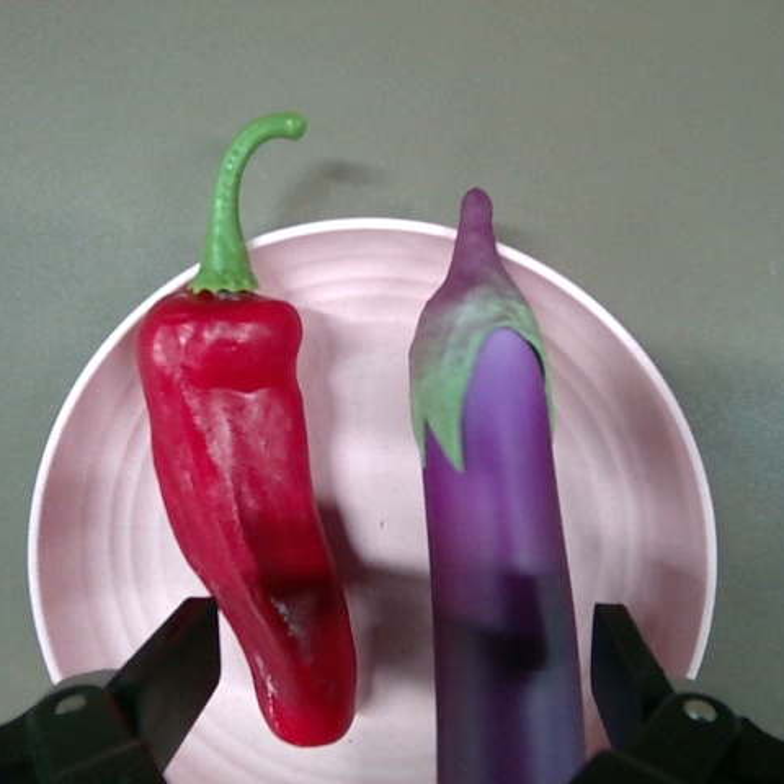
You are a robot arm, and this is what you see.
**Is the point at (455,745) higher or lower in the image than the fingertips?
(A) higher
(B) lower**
B

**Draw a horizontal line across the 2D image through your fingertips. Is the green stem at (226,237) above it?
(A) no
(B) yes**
B

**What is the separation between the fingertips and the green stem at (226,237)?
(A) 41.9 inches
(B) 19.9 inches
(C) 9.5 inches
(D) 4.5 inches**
D

